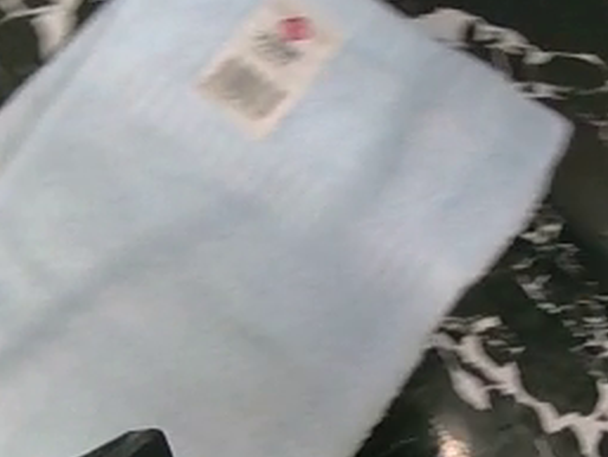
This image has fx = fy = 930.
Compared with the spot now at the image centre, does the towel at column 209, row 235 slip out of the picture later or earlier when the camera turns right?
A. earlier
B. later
A.
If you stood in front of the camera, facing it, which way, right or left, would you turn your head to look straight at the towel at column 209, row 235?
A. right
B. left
A.
